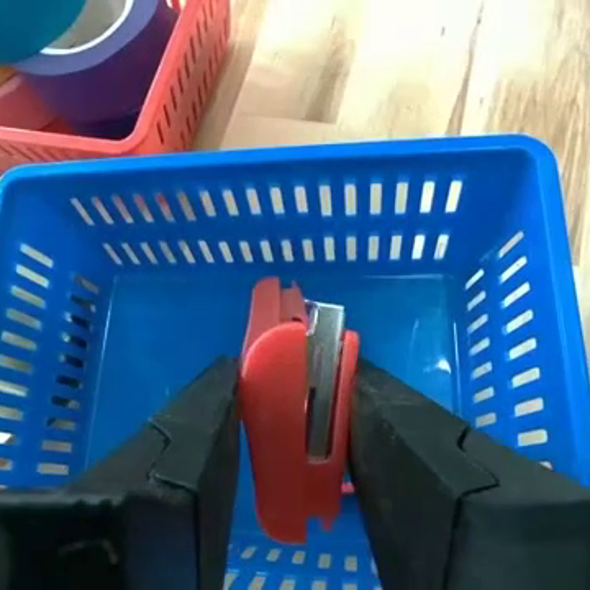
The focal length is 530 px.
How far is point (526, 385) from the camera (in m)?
0.126
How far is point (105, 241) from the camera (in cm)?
18.2
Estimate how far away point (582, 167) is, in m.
0.181
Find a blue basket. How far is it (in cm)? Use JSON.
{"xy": [520, 328], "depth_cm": 13.1}
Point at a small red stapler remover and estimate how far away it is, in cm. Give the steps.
Pixel: (279, 408)
Edges: (278, 540), (307, 301)
Span in the image = sqrt((307 - 278)**2 + (540 - 301)**2) = 241 px
True span ~ 4.4 cm
Depth = focal length * true span / span in the image = 530 * 4.4 / 241 = 9.7 cm
